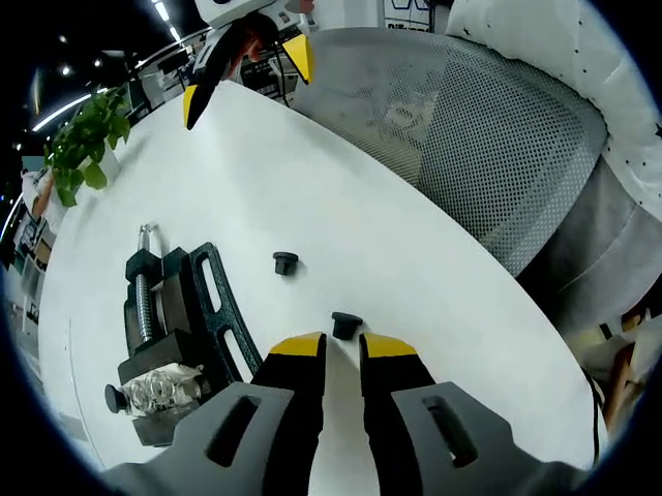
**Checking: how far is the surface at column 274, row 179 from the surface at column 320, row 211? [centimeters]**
7.5

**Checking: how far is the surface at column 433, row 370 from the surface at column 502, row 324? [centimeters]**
6.3

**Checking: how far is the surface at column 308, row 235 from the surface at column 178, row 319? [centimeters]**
12.2

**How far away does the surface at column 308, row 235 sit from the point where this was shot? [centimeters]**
17.6

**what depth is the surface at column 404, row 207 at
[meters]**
0.186

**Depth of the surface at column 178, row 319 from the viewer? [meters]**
0.112

